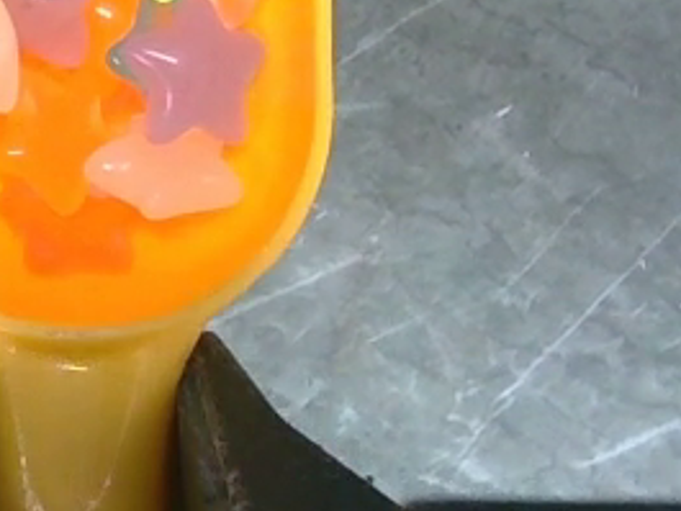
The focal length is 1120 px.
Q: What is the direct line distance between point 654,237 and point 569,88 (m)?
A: About 0.048 m.
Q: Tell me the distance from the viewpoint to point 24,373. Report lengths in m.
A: Approximately 0.120 m.
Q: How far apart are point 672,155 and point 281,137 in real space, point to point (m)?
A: It comes to 0.182 m.
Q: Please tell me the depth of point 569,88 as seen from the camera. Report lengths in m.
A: Depth: 0.282 m.
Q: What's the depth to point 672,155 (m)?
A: It's about 0.295 m away.
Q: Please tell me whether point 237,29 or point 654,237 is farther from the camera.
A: Point 654,237 is deeper.
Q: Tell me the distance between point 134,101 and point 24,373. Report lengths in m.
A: My estimate is 0.035 m.
